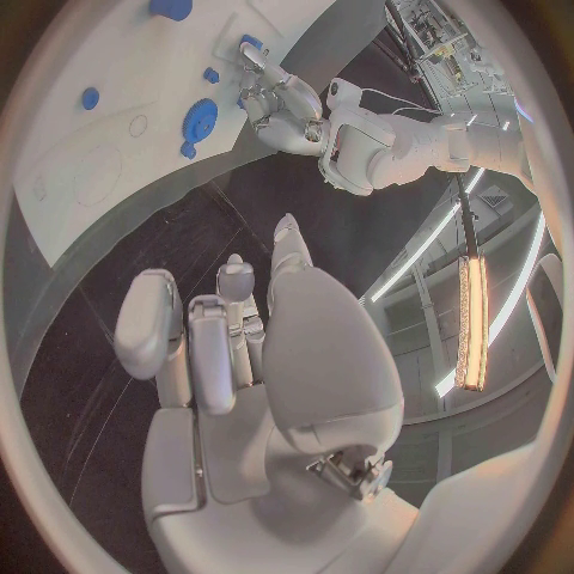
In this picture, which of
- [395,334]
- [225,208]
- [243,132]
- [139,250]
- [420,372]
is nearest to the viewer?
[243,132]

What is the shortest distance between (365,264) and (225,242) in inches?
39.67

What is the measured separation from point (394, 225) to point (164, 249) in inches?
58.11

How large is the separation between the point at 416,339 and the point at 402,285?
2.657 ft

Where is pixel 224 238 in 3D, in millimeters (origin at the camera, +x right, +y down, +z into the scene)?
(-334, -227, 889)

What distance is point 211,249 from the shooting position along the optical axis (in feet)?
2.717

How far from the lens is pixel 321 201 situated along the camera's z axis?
0.948 m

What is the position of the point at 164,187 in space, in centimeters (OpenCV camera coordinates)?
(-20.8, -14.2, 22.0)

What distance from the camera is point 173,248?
0.681 m

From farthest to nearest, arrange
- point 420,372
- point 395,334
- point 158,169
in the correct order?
point 395,334 → point 420,372 → point 158,169

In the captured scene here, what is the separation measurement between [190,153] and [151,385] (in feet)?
2.296

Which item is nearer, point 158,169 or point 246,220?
point 158,169

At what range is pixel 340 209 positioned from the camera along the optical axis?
97.4 cm

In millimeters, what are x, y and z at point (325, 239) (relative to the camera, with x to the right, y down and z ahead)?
(305, -261, 1066)

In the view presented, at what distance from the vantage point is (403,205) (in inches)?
37.03

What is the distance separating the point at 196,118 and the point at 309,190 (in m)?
0.858

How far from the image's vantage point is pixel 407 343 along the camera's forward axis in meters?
2.305

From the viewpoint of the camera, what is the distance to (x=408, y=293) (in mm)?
2360

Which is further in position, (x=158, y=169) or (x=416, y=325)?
(x=416, y=325)

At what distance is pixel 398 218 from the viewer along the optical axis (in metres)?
0.984

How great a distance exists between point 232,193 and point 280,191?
295 millimetres

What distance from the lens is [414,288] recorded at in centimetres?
227.2

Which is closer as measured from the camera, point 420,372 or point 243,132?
point 243,132
